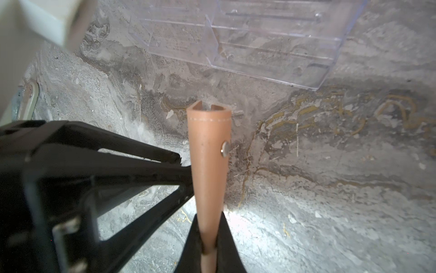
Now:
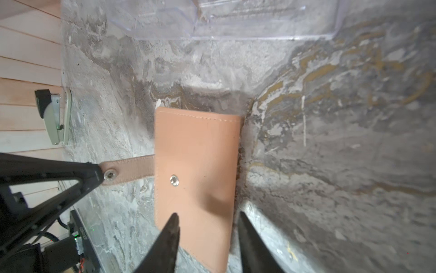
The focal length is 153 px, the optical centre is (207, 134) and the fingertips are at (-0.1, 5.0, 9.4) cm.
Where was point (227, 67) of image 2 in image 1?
[242, 94]
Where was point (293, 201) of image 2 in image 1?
[288, 195]
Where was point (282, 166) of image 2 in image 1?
[282, 170]
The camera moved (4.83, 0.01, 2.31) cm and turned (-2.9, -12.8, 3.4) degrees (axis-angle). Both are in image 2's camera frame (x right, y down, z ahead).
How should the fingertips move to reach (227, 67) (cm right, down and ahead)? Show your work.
Match in image 1: (242, 94)
Lens distortion: small
Corrected for the turn = (242, 94) rotated by (2.9, 12.8, -3.4) degrees = (278, 79)
Parallax in x = 278 - 227 = 51 px
Pixels from centre = 278 - 207 = 71 px
Depth = (focal length · move right - pixels from centre · move ahead) / parallax = (153 · 4.83 - 71 · 2.31) / 51 = (738.99 - 164.01) / 51 = 574.98 / 51 = 11.3 cm
Right of the camera ≈ 1.5 cm
Down from the camera ≈ -4.6 cm
Offset = (right, down, depth) - fingertips = (1.5, -4.6, 11.3) - (-0.1, 5.0, 9.4) = (1.6, -9.6, 1.9) cm
Would closing now pinch that exact spot? no
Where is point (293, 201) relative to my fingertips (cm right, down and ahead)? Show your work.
Match in image 1: (288, 195)
Lens distortion: small
Corrected for the turn = (288, 195) rotated by (2.9, 12.8, -3.4) degrees = (340, 189)
Parallax in x = 340 - 293 = 47 px
Pixels from centre = 340 - 207 = 133 px
Depth = (focal length · move right - pixels from centre · move ahead) / parallax = (153 · 4.83 - 133 · 2.31) / 47 = (738.99 - 307.23) / 47 = 431.76 / 47 = 9.2 cm
Right of the camera ≈ 5.2 cm
Down from the camera ≈ 3.8 cm
Offset = (right, down, depth) - fingertips = (5.2, 3.8, 9.2) - (-0.1, 5.0, 9.4) = (5.3, -1.2, -0.2) cm
Would closing now pinch that exact spot? no
